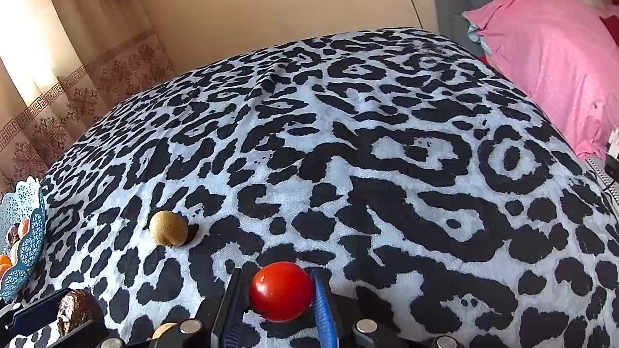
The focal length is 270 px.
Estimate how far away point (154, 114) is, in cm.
37.1
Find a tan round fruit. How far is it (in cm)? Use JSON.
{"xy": [168, 227], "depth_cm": 17.4}
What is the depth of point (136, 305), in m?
0.163
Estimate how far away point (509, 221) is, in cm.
12.0
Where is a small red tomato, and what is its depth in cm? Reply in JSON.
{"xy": [281, 290], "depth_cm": 10.6}
